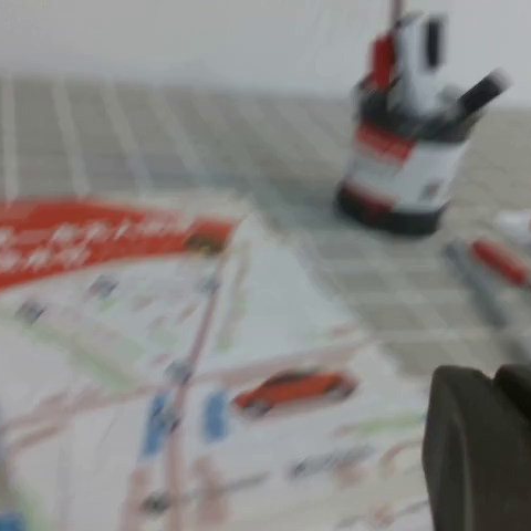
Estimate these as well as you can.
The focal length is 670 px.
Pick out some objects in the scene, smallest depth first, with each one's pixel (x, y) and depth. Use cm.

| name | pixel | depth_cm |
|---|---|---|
| black marker | [492, 85] | 44.2 |
| white plastic object | [419, 85] | 48.6 |
| red marker | [383, 60] | 49.2 |

